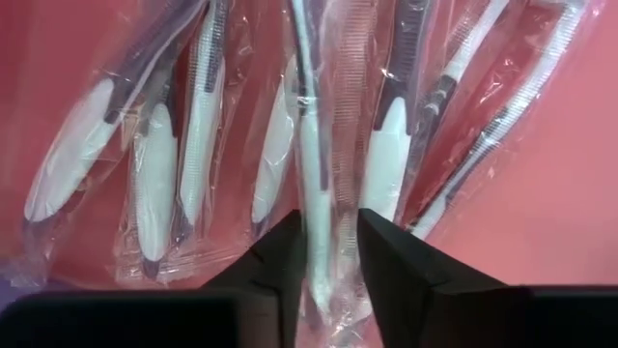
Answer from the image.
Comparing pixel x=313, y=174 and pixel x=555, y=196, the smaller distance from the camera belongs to pixel x=313, y=174.
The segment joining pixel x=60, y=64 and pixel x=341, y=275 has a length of 120 millimeters.
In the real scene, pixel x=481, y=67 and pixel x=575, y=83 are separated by 36 millimeters, point to point.
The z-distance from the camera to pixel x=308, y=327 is 119 millimeters.
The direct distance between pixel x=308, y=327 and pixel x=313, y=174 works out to 63 millimeters.
